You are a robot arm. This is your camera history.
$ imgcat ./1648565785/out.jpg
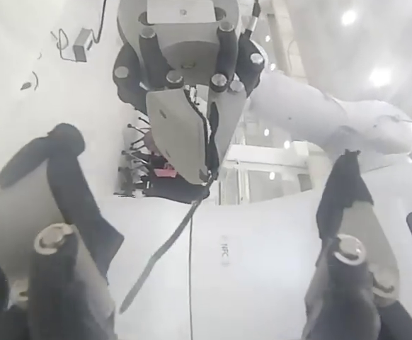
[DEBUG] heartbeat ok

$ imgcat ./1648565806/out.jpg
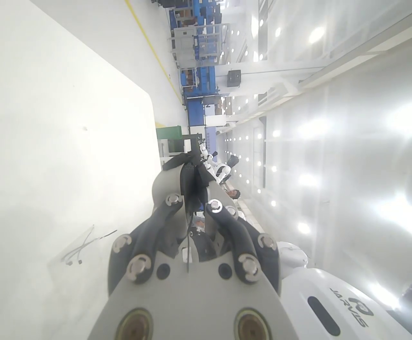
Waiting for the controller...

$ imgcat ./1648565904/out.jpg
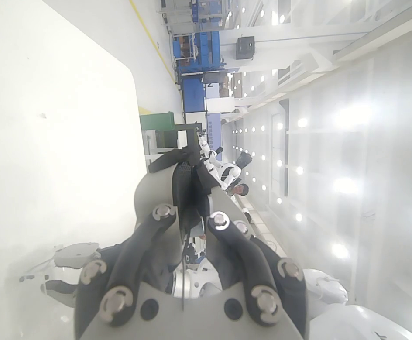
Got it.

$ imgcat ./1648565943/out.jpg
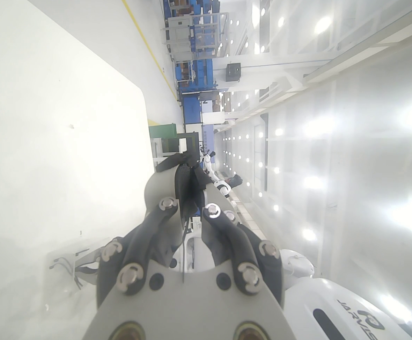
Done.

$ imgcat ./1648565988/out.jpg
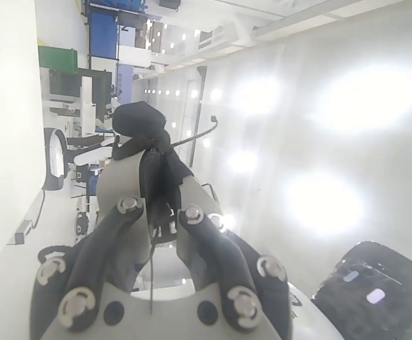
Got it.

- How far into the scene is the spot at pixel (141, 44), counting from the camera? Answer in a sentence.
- I'd estimate 5539 millimetres.
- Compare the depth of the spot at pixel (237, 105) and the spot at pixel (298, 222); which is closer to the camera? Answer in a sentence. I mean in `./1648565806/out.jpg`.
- I'd say the spot at pixel (298, 222).
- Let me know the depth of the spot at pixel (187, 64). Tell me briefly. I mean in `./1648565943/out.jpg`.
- Estimated at 5046 millimetres.
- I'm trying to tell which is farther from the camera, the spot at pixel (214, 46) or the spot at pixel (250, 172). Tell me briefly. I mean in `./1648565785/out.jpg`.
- The spot at pixel (250, 172).
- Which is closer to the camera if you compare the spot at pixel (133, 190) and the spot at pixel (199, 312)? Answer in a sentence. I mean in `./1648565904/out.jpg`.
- It looks like the spot at pixel (199, 312) is nearer.
